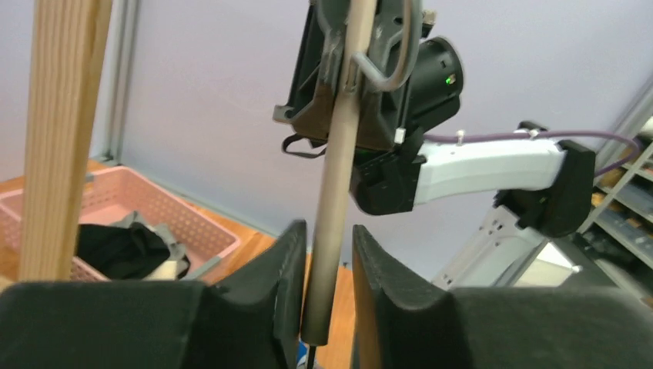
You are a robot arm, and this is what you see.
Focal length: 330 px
distance from camera to the surface at (169, 146)? A rough figure will do. Say it as you would aloud.
=> eighty-two centimetres
Which lies at the greater depth: the surface at (514, 156) or the surface at (375, 260)?
=> the surface at (514, 156)
Depth estimate for the surface at (368, 69), please. A rough figure will do. Say it as you would aloud.
=> eleven centimetres
In this picture, how far from the camera is the surface at (142, 162)? A rough figure will do. Say it as you would aloud.
=> eighty-five centimetres
